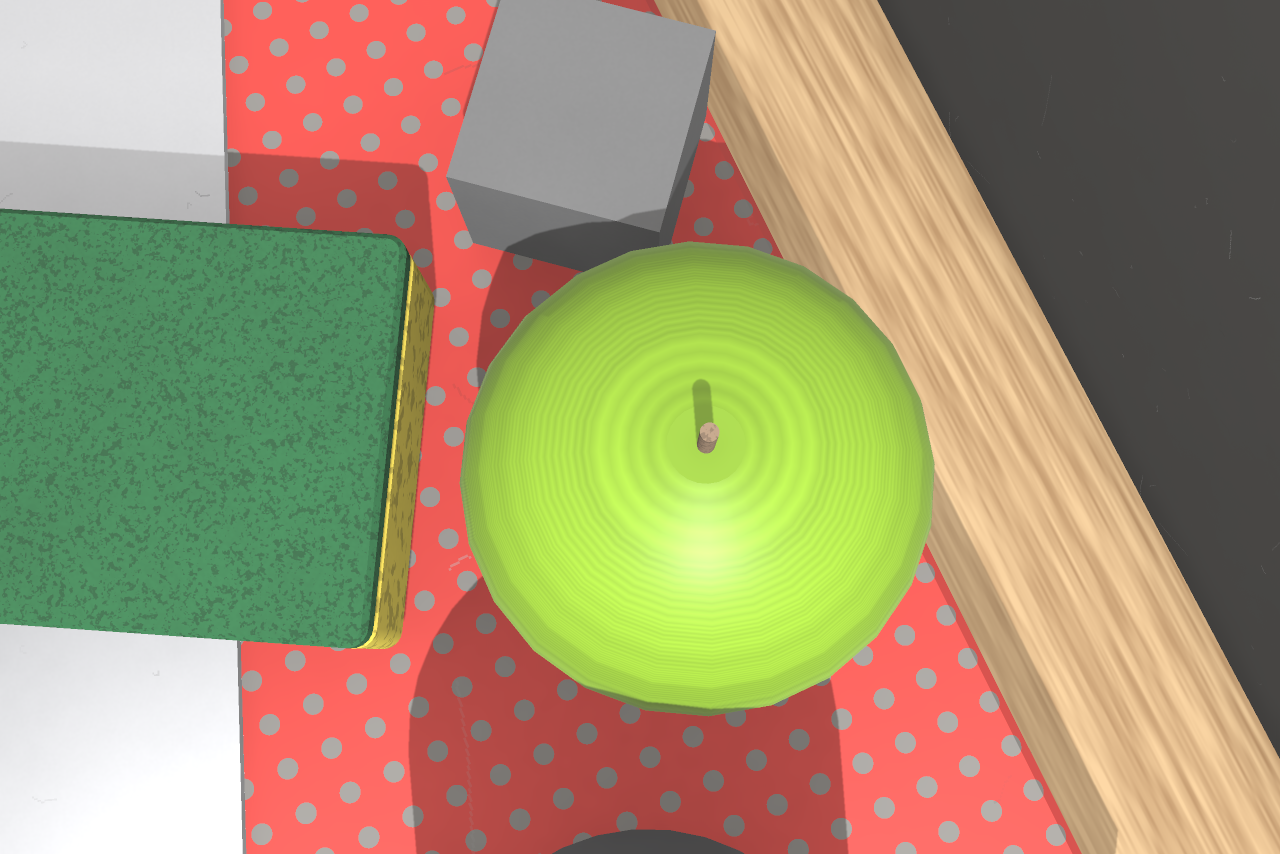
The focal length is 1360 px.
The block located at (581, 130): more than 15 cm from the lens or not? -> Yes.
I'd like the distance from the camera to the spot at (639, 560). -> 18.4 cm.
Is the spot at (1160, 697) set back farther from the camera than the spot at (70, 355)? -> Yes.
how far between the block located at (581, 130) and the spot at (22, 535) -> 11.1 cm.
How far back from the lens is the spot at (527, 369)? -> 19.6 cm.
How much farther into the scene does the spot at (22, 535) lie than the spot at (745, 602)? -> 3.0 cm.
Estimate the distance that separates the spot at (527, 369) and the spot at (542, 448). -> 1.3 cm.
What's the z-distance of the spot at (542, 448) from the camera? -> 18.9 cm.
